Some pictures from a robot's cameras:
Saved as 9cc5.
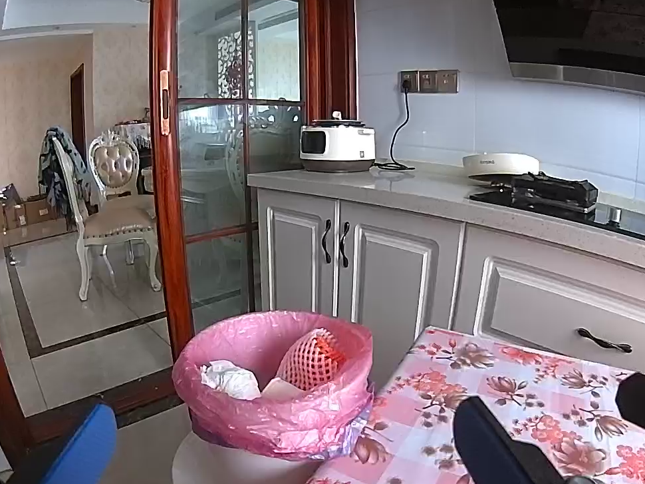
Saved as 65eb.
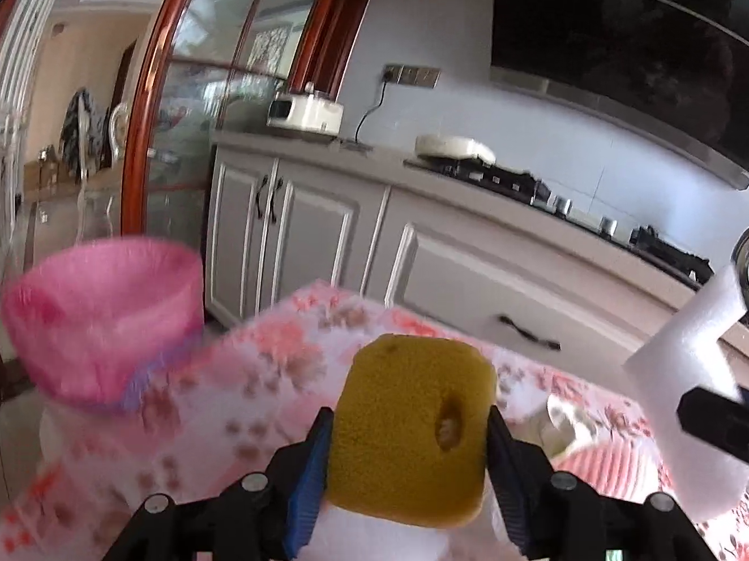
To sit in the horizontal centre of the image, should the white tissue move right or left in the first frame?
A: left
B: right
B
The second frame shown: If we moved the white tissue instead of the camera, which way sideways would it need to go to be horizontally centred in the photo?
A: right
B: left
B
